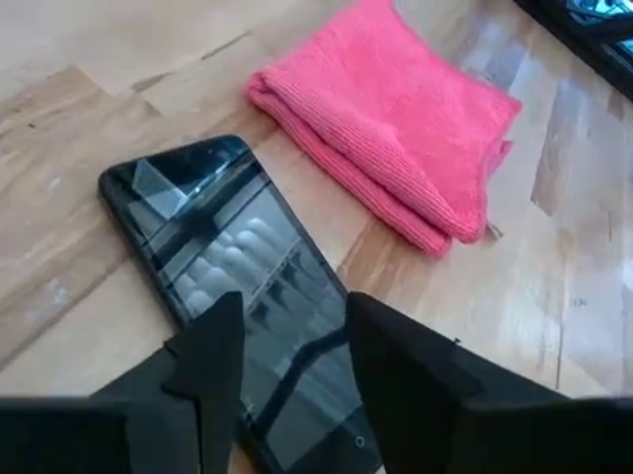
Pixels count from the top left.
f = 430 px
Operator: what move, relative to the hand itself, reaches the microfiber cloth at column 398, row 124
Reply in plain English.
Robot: Looks like 7.4 cm right, 3.5 cm up and 17.1 cm forward.
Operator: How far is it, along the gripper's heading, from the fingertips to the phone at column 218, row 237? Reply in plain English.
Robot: 8.2 cm in the pointing direction.
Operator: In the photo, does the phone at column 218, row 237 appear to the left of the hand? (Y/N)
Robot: Y.
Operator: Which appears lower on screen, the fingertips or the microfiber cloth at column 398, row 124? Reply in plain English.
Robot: In the photo, the fingertips appear lower than the microfiber cloth at column 398, row 124.
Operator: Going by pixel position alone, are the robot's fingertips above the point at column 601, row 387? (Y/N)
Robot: Y.
